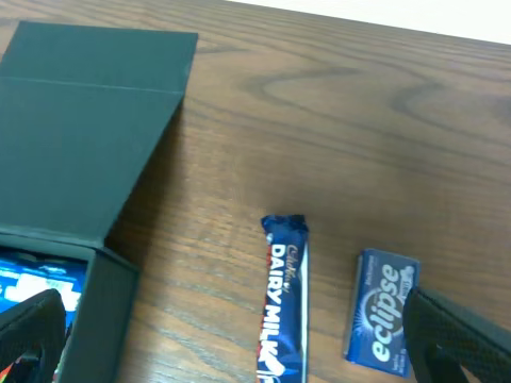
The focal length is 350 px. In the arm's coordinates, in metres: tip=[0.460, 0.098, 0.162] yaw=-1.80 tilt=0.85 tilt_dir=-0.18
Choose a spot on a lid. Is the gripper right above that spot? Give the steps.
Lid: at (20, 165)
Where the gripper would land: (243, 333)
Offset right in the image ≈ -0.154 m
Offset up in the image ≈ 0.107 m
Image right, in the arm's axes = (cos(yaw), sin(yaw)) = (cos(-1.80), sin(-1.80)) = (-0.227, -0.974)
Image up, in the arm's axes = (-sin(yaw), cos(yaw)) = (0.974, -0.227)
Move = offset right × image right + offset up × image up = -0.154 × (-0.227, -0.974) + 0.107 × (0.974, -0.227) = (0.139, 0.126) m
Goal = tip + move = (0.460, 0.098) + (0.139, 0.126) = (0.599, 0.224) m
Distance to move = √(0.139² + 0.126²) = 0.188 m
Lined up (within 0.02 m)? 0.188 ≥ 0.02, so no
